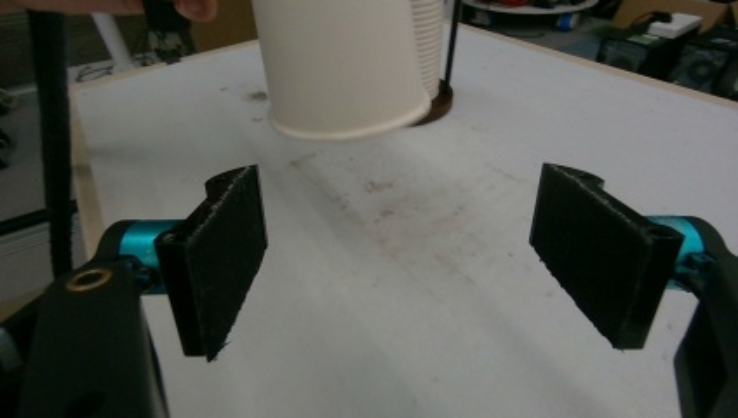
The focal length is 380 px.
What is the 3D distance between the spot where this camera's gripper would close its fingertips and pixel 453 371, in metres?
0.10

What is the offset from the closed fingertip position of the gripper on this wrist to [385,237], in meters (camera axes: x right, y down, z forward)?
(0.002, 0.012, 0.129)

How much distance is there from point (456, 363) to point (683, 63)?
1.77 meters

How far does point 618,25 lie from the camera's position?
2.31m

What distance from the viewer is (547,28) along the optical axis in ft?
8.99

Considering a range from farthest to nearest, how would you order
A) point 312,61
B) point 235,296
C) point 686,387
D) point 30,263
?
point 30,263 > point 312,61 > point 235,296 > point 686,387

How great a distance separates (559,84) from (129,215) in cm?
42.4

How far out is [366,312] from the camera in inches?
7.91

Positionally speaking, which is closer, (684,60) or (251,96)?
(251,96)

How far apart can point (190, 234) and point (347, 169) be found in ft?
0.76

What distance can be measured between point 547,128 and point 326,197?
210mm

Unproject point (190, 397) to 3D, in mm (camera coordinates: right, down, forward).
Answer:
(-81, 86, 171)

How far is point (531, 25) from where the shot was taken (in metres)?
2.82

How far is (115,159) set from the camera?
0.33 metres

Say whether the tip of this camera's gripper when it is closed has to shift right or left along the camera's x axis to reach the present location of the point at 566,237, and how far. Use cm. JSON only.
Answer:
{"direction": "right", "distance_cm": 4.1}

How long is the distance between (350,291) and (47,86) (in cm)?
23.2

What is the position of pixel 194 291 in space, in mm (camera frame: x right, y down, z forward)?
(-33, 16, 71)

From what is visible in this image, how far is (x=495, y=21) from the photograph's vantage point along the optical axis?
2.89 meters

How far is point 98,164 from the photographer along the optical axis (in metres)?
0.33

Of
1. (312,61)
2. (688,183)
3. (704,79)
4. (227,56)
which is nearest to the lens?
(312,61)

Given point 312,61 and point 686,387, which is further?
point 312,61

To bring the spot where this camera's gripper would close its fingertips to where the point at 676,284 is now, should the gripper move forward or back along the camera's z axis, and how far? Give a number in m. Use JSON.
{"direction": "back", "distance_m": 0.035}

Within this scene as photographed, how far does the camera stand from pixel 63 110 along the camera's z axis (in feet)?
0.85

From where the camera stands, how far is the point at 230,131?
1.174 ft

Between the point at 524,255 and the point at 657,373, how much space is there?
0.268ft

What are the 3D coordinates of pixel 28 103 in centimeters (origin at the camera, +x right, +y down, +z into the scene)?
(-186.4, -57.5, 206.3)

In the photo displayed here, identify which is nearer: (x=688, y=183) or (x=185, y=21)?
(x=185, y=21)
